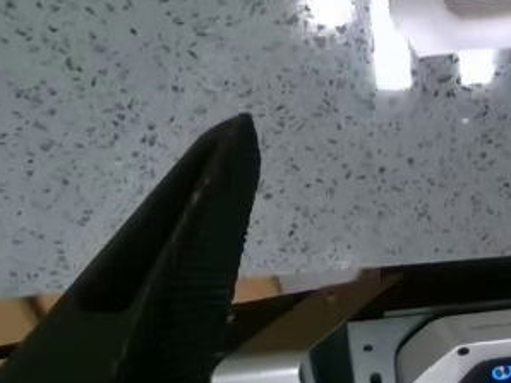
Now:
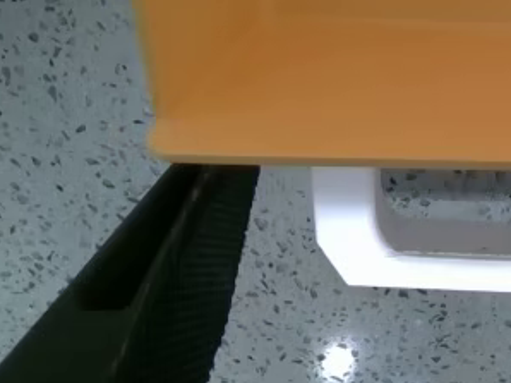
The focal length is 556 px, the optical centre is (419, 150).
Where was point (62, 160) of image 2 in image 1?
[134, 1]
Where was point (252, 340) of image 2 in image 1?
[320, 161]
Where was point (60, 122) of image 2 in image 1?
out of view
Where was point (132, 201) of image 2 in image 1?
[202, 35]
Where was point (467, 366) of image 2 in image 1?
[510, 159]
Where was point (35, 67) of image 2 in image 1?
out of view
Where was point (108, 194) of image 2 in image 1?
[179, 31]
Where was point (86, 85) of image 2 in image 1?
out of view
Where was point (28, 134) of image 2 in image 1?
out of view
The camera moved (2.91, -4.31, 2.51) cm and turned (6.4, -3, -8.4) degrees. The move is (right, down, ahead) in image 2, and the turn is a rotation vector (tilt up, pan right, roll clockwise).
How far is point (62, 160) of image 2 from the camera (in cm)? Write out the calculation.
In image 1: (134, 1)
Lens distortion: small
Corrected for the turn = (134, 1) rotated by (-6.4, 3, 8.4) degrees = (196, 33)
Shift in x = 196 - 62 = 134 px
Pixels from centre = 196 - 419 = -223 px
Depth = (focal length · move right - pixels from centre · move ahead) / shift = (556 · 2.91 - (-223) · 2.51) / 134 = (1617.96 - (-559.73)) / 134 = 2177.69 / 134 = 16.3 cm
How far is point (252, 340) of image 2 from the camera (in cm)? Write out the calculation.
In image 1: (320, 161)
Lens distortion: small
Corrected for the turn = (320, 161) rotated by (-6.4, 3, 8.4) degrees = (344, 210)
Shift in y = 210 - 340 = -130 px
Pixels from centre = 210 - 150 = 60 px
Depth = (focal length · move down - pixels from centre · move ahead) / shift = (556 · (-4.31) - 60 · 2.51) / (-130) = (-2396.36 - 150.6) / (-130) = -2546.96 / (-130) = 19.6 cm
